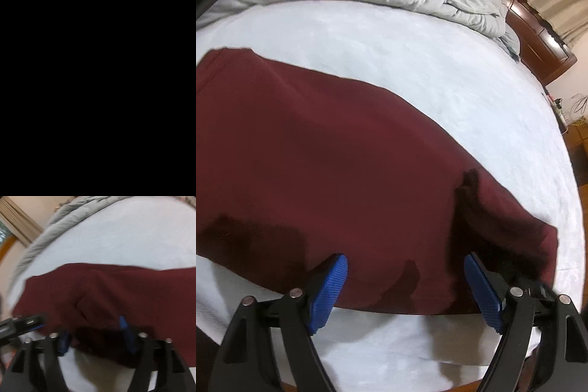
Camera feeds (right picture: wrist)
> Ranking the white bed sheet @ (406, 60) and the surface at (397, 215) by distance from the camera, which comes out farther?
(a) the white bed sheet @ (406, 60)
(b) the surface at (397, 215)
a
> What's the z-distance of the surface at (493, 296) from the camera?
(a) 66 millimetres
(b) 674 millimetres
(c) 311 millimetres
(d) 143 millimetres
a
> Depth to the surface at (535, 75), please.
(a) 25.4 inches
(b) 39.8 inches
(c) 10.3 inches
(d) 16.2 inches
b
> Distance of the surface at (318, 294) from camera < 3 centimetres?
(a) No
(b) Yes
a
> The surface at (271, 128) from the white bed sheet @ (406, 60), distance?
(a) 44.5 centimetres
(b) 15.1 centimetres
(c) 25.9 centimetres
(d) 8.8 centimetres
c
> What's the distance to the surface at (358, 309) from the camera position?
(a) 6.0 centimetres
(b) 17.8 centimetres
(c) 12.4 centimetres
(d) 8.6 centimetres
c
